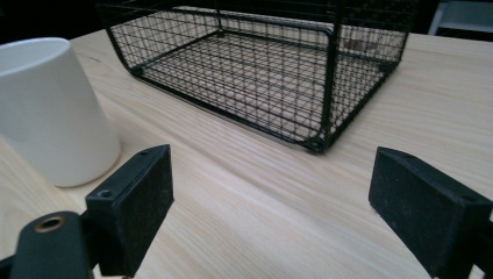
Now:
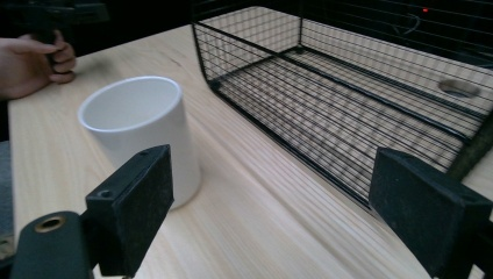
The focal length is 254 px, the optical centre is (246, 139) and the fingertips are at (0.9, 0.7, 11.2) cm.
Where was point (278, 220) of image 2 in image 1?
[203, 169]
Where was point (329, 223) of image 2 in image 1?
[253, 162]
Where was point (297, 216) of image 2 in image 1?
[221, 163]
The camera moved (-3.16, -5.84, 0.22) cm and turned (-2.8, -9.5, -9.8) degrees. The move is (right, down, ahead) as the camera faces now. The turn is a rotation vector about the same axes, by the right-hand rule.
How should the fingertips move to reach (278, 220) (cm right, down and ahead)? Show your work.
In image 1: (203, 169)
Lens distortion: small
Corrected for the turn = (203, 169) rotated by (2.8, 9.5, 9.8) degrees = (242, 152)
Shift in y = 152 - 220 = -68 px
Pixels from centre = 152 - 139 = 13 px
Depth = (focal length * move down - pixels from centre * move ahead) / shift = (254 * (-5.84) - 13 * 0.22) / (-68) = (-1483.36 - 2.86) / (-68) = -1486.22 / (-68) = 21.9 cm
Right of the camera = (x - centre x) * depth / focal length = (278 - 246) * 21.9 / 254 = 2.8 cm
Down from the camera = (y - centre y) * depth / focal length = (220 - 139) * 21.9 / 254 = 7.0 cm
Offset = (right, down, depth) - fingertips = (2.8, 7.0, 21.9) - (0.9, 0.7, 11.2) = (1.9, 6.3, 10.7) cm
Would the fingertips close on that exact spot? no
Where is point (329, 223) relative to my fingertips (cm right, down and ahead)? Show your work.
In image 1: (253, 162)
Lens distortion: small
Corrected for the turn = (253, 162) rotated by (2.8, 9.5, 9.8) degrees = (292, 154)
Shift in y = 154 - 223 = -69 px
Pixels from centre = 154 - 139 = 15 px
Depth = (focal length * move down - pixels from centre * move ahead) / shift = (254 * (-5.84) - 15 * 0.22) / (-69) = (-1483.36 - 3.3) / (-69) = -1486.66 / (-69) = 21.5 cm
Right of the camera ~ 7.1 cm
Down from the camera ~ 7.2 cm
Offset = (right, down, depth) - fingertips = (7.1, 7.2, 21.5) - (0.9, 0.7, 11.2) = (6.2, 6.5, 10.3) cm
Would the fingertips close on that exact spot? no
